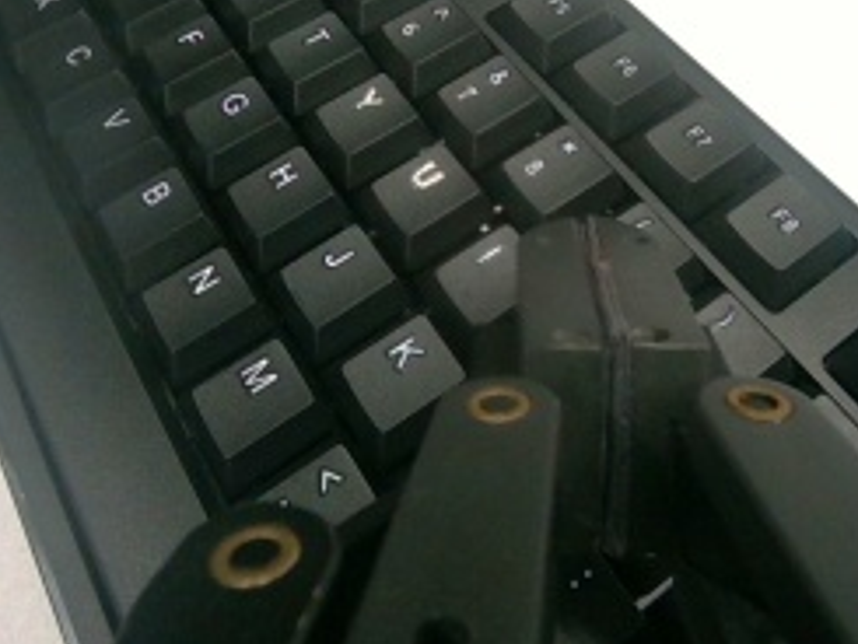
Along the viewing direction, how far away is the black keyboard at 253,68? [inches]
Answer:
approximately 5.6 in
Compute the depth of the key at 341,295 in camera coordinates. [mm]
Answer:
approximately 113 mm
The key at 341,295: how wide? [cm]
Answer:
approximately 1.6 cm
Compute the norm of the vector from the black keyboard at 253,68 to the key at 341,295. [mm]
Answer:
approximately 54 mm
